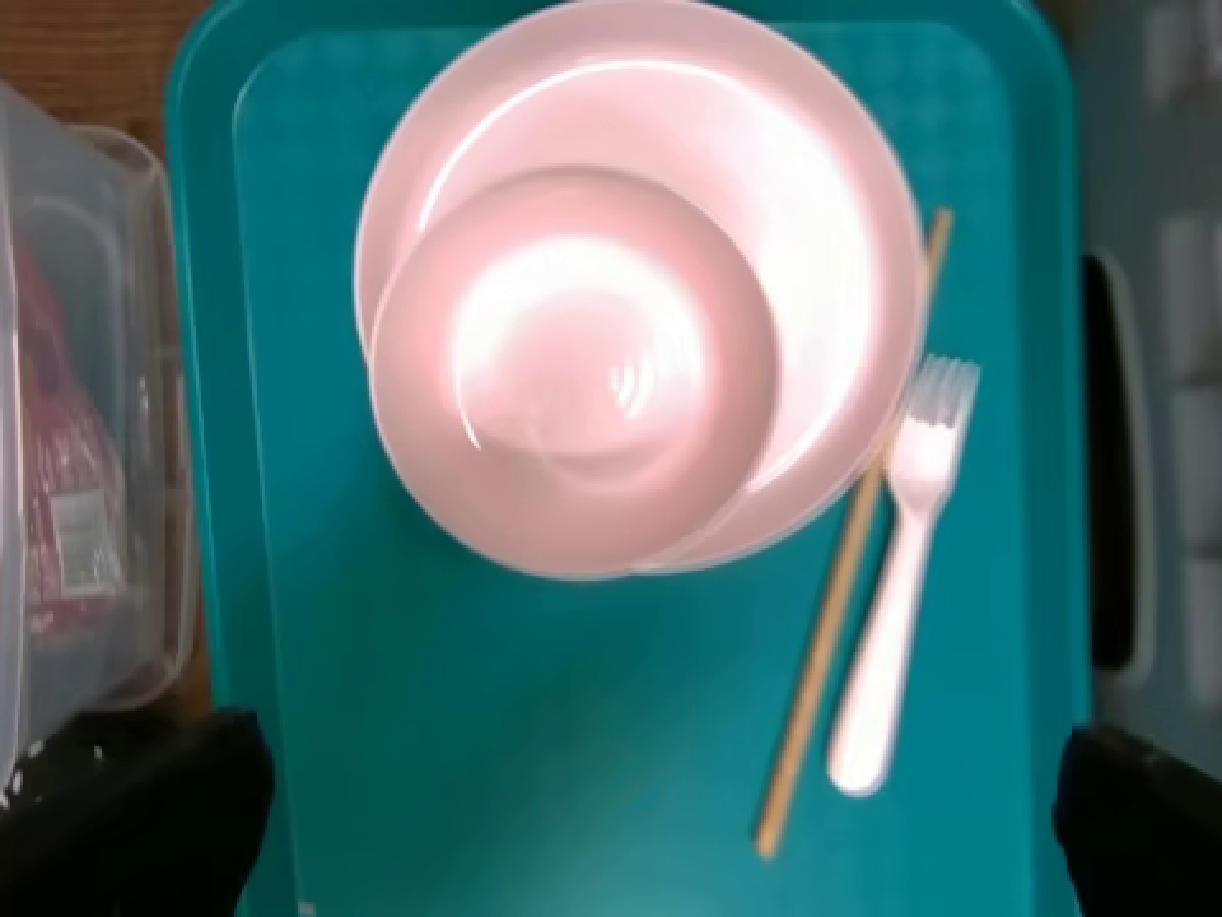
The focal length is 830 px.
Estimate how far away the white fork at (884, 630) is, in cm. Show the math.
Physical size ~ 16.0 cm
Opposite edges: (846, 794), (947, 360)
Apparent size = sqrt((947 - 846)**2 + (794 - 360)**2) = 446 px
Depth = focal length * physical size / apparent size = 830 * 16.0 / 446 = 29.8 cm
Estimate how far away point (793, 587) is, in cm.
29.8
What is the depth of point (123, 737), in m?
0.28
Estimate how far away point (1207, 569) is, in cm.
25.0
